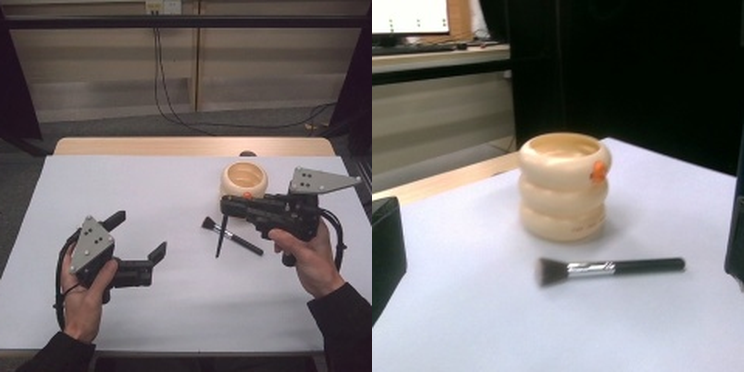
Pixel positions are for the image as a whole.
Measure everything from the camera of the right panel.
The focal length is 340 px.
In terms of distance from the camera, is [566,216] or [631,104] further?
[631,104]

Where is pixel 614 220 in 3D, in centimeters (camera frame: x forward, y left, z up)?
(42.3, -6.9, -4.3)

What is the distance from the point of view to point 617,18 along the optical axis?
1.245 meters

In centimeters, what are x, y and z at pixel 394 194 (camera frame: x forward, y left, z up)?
(49.7, 25.2, -1.3)

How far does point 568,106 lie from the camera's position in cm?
156.6

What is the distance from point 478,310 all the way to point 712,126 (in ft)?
3.328

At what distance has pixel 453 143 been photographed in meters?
1.737

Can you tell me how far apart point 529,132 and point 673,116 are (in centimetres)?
65.3

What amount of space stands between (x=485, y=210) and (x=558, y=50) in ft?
3.966

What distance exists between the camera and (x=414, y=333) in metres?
0.258

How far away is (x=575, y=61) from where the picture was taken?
1.452m

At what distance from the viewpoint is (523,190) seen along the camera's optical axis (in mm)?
370

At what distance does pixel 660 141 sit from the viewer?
1242mm

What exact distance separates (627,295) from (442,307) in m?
0.165

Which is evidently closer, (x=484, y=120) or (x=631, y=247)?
(x=631, y=247)

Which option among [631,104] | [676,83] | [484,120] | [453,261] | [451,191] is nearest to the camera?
[453,261]

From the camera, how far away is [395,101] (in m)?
1.449
